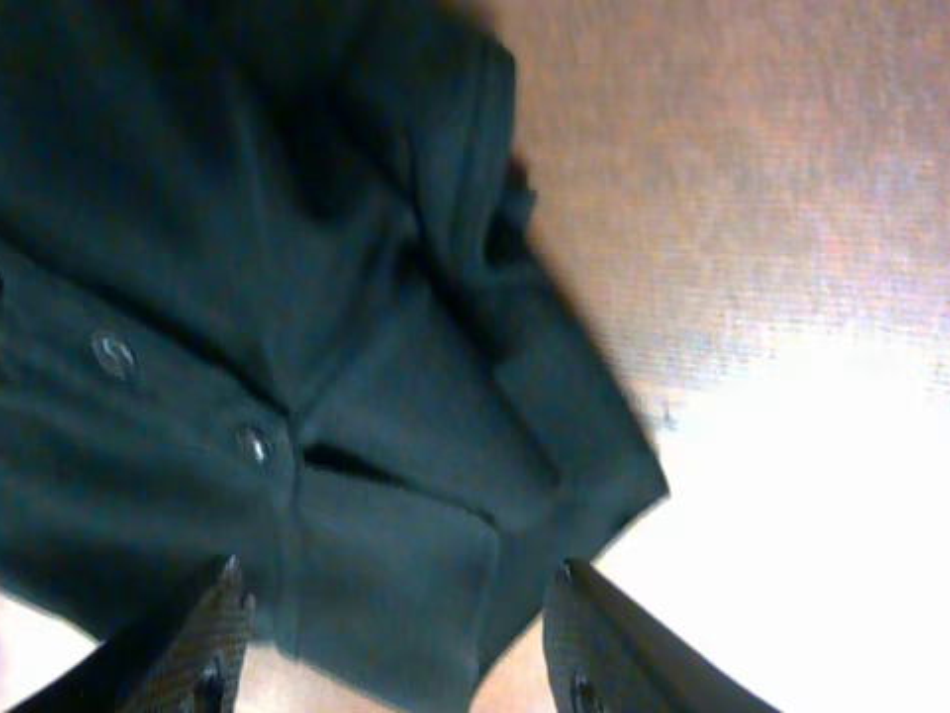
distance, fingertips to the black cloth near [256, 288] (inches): 4.4
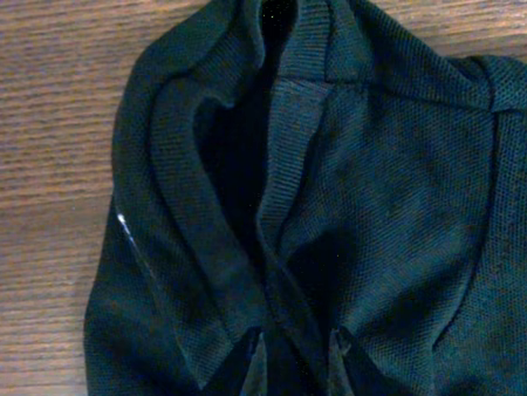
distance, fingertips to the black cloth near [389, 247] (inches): 1.6
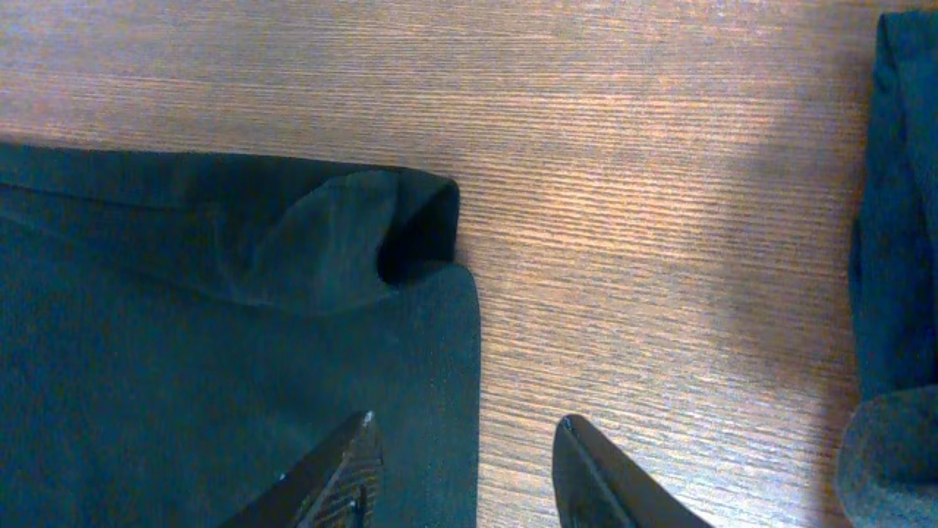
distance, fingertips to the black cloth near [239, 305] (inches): 6.4
